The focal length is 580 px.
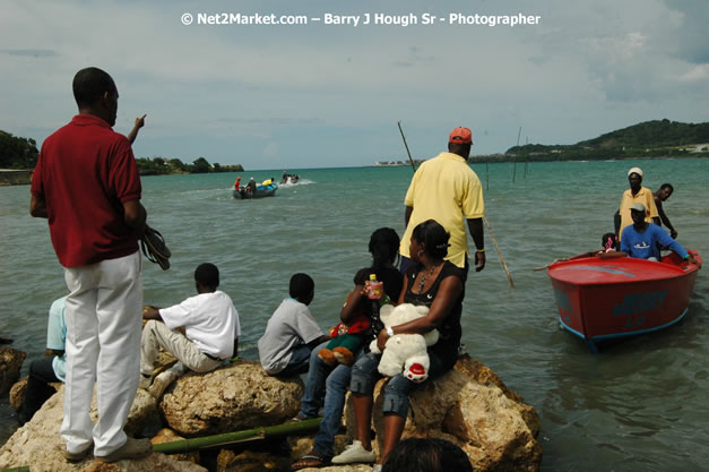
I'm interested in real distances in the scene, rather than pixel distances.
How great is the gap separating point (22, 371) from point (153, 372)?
11.6ft

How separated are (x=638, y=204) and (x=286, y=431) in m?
6.24

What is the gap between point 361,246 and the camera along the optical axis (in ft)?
58.0

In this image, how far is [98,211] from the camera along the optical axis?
3.18m

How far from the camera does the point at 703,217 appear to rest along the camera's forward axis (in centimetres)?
2214

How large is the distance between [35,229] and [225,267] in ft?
47.9

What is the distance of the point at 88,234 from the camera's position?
315cm

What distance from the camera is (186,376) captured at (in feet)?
16.8

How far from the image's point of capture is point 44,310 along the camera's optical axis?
10.9 meters

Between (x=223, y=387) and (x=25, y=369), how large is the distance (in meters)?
4.30

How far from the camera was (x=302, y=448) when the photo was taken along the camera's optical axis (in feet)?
15.4

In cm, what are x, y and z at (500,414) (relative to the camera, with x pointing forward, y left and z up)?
(413, -103, -126)

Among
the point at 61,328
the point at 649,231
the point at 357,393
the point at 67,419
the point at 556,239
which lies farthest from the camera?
the point at 556,239

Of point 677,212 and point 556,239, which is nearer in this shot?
point 556,239

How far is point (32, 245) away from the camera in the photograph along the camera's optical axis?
65.6 ft

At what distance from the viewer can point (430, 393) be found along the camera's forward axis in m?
4.18

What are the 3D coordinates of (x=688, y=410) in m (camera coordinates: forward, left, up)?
(6.12, -3.49, -1.82)

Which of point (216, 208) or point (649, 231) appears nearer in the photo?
point (649, 231)

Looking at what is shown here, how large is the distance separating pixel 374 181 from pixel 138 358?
7635cm

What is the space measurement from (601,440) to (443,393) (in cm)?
229

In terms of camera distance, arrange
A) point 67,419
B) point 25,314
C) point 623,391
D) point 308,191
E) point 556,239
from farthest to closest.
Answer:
1. point 308,191
2. point 556,239
3. point 25,314
4. point 623,391
5. point 67,419

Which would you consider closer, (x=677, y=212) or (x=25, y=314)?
(x=25, y=314)

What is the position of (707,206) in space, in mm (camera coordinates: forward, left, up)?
(26500, -15983, 1332)
